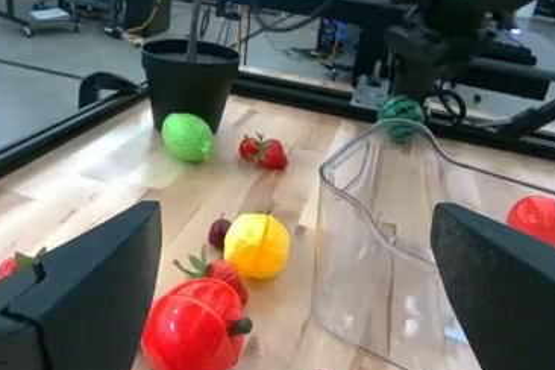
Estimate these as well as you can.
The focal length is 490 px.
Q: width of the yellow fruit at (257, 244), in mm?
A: 49 mm
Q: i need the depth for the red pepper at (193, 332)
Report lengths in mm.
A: 258 mm
